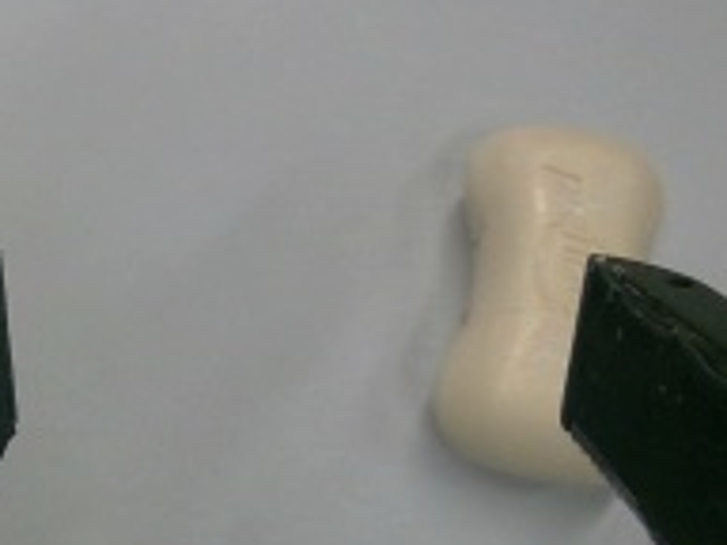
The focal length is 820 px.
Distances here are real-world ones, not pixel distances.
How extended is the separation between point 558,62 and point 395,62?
1.96 inches

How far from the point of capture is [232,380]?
215mm

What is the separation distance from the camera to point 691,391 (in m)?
0.089

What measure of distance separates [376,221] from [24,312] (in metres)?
0.102

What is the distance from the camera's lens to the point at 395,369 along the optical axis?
0.223m

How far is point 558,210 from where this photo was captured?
21.3 cm

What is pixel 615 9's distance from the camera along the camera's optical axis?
276 mm

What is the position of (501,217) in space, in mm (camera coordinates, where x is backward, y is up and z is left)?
(-216, 14, -34)

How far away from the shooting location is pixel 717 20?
0.911 ft

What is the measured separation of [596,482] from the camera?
7.88 inches

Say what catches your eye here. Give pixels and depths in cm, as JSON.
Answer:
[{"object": "soap", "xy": [539, 297], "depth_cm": 20.3}]

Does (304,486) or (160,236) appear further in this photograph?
(160,236)

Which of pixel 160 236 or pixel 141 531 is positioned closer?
pixel 141 531

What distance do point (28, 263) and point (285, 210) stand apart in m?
0.074

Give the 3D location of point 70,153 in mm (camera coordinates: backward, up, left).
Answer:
(-236, 35, 87)

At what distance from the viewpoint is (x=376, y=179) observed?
244 millimetres

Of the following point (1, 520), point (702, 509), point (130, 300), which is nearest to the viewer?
point (702, 509)
